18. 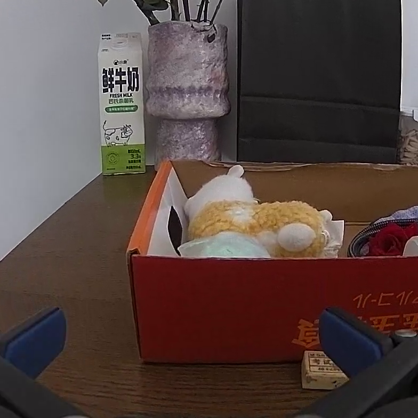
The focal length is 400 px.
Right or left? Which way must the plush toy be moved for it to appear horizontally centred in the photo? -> left
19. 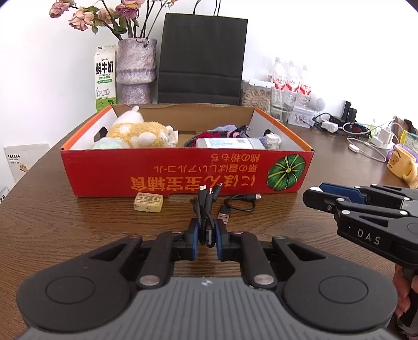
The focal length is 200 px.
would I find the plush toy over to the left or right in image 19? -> left
